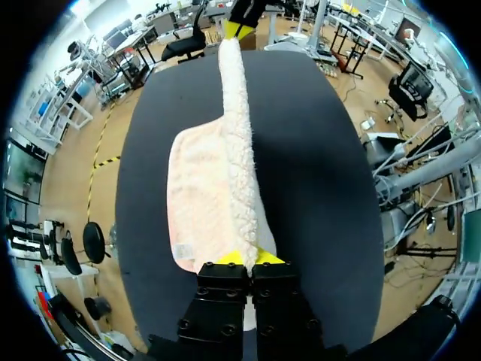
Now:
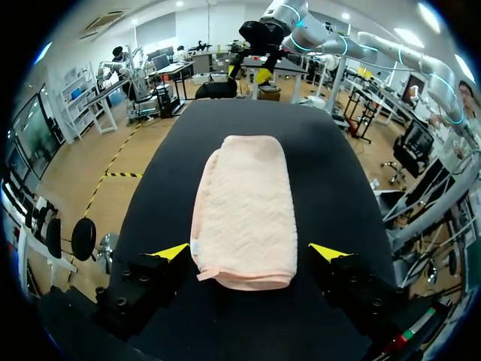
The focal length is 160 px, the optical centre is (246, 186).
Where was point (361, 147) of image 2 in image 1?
[352, 83]
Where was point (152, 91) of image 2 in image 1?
[117, 68]
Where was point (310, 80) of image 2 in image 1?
[288, 16]
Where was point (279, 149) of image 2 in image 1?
[246, 120]
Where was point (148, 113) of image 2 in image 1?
[118, 90]
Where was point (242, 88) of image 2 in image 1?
[212, 36]
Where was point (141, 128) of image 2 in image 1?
[116, 107]
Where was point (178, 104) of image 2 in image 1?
[148, 70]
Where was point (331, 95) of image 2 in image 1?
[313, 30]
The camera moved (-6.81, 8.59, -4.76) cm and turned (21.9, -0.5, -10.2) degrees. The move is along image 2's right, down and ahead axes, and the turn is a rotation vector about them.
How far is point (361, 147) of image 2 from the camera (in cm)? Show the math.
In image 1: (352, 83)
Lens distortion: too large to triangulate
Depth by eye ≈ 176.5 cm
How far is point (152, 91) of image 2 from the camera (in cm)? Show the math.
In image 1: (117, 68)
Lens distortion: too large to triangulate
Depth by eye ≈ 192.5 cm
